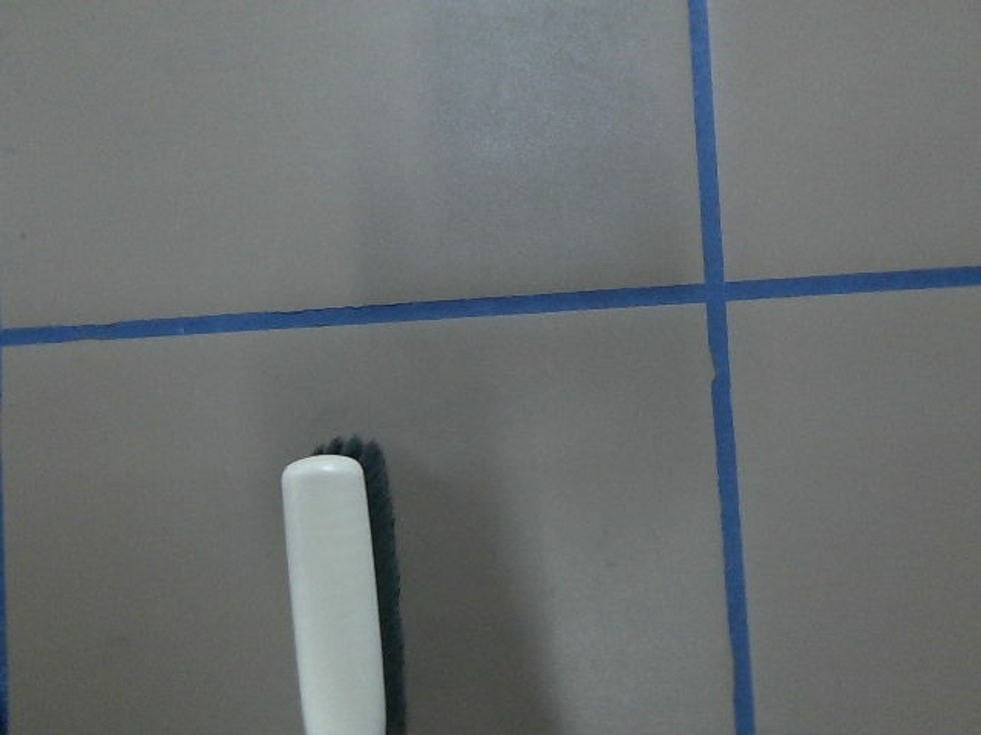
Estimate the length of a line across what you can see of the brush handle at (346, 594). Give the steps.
True size ≈ 3.9 cm
Endpoints: (292, 599), (376, 592)
Apparent size = √((376 − 292)² + (599 − 592)²) = 84 px
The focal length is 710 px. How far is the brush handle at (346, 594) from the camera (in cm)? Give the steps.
Distance = focal length × true size / apparent size = 710 × 3.9 / 84 = 33.0 cm
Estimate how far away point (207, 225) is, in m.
0.393
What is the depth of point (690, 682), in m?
0.364
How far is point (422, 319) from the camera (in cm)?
38.2
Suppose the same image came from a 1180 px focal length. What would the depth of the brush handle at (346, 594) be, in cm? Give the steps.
Distance = focal length × true size / apparent size = 1180 × 3.9 / 84 = 54.8 cm
